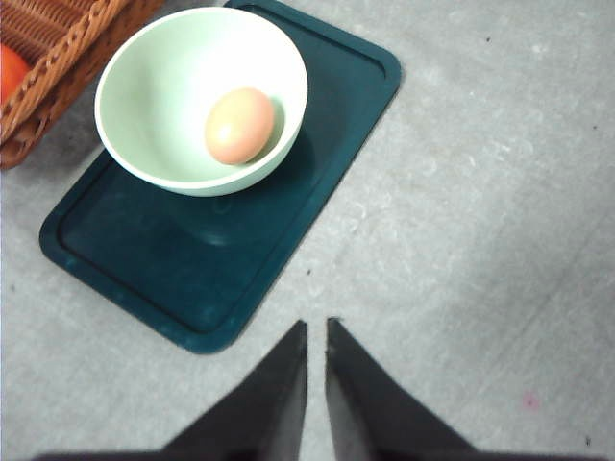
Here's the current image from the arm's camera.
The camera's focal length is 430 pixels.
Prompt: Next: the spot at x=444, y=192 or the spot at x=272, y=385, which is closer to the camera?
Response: The spot at x=272, y=385 is nearer.

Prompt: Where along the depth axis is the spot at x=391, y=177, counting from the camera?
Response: Maybe 31.8 cm.

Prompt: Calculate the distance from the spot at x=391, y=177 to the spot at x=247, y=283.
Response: Best guess: 12.9 cm.

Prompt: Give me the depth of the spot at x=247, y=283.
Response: The spot at x=247, y=283 sits about 29.4 cm away.

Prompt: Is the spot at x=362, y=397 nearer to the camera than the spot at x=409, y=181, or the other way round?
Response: The spot at x=362, y=397 is closer to the camera.

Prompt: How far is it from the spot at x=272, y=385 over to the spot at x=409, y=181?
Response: It comes to 25.1 cm.

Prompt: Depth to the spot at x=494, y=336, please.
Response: The depth is 28.0 cm.

